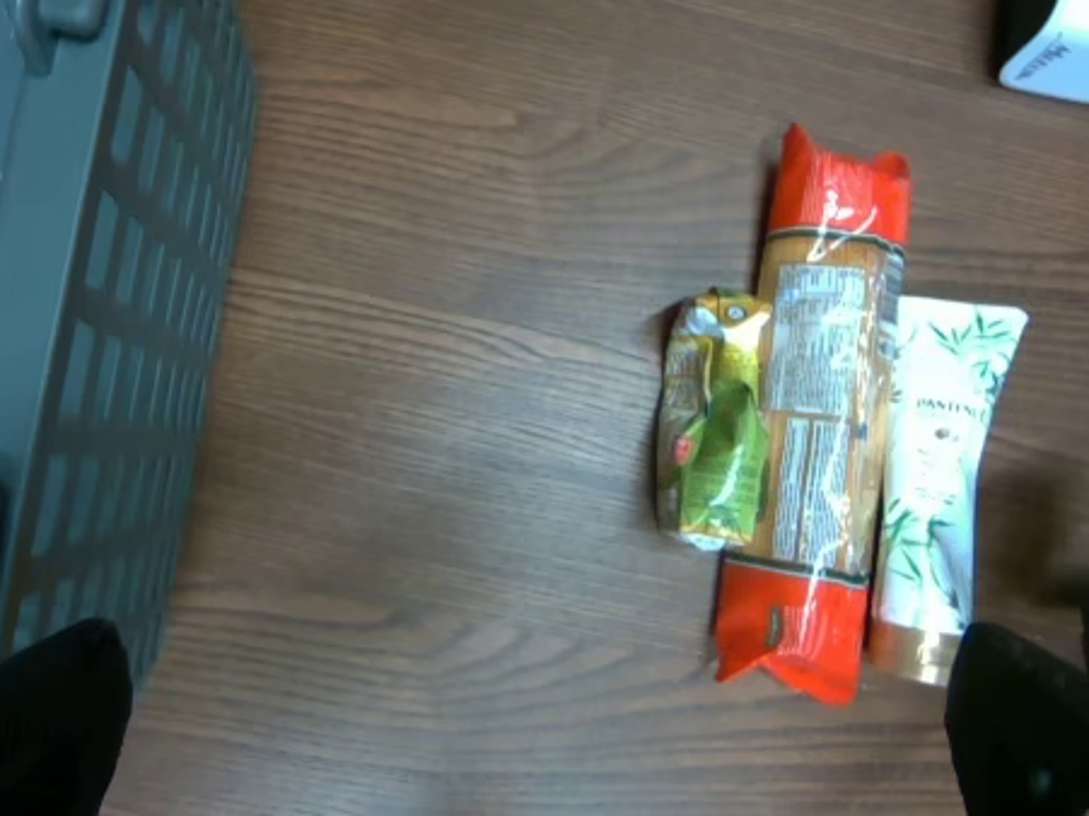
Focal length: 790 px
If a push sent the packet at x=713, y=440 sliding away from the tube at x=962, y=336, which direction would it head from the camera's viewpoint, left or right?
Left.
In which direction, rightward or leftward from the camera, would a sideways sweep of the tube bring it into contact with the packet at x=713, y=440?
Leftward.
